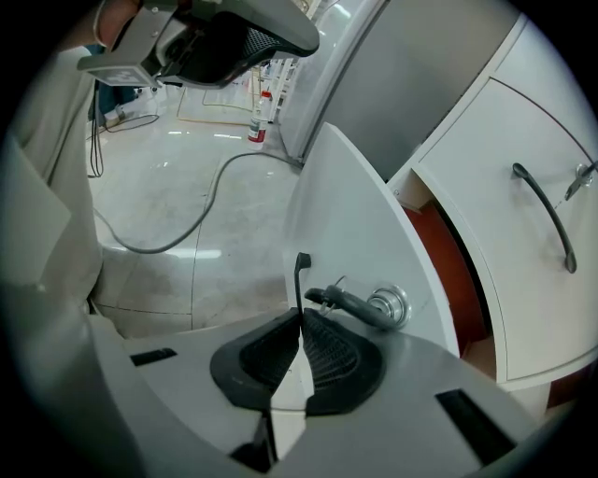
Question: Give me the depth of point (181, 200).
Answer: roughly 0.296 m

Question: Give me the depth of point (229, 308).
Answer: roughly 0.232 m

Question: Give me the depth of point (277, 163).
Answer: roughly 0.512 m

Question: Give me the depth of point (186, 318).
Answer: roughly 0.192 m

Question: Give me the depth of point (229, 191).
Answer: roughly 0.363 m

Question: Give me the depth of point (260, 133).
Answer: roughly 0.455 m

